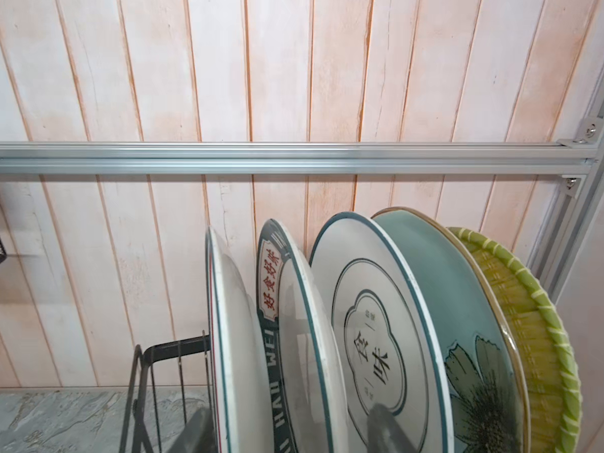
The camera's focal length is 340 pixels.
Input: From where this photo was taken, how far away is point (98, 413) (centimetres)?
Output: 51.5
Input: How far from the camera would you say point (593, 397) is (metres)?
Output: 0.454
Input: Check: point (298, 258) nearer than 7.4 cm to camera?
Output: no
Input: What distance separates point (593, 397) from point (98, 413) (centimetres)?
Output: 70.5
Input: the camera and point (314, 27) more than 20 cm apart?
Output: yes
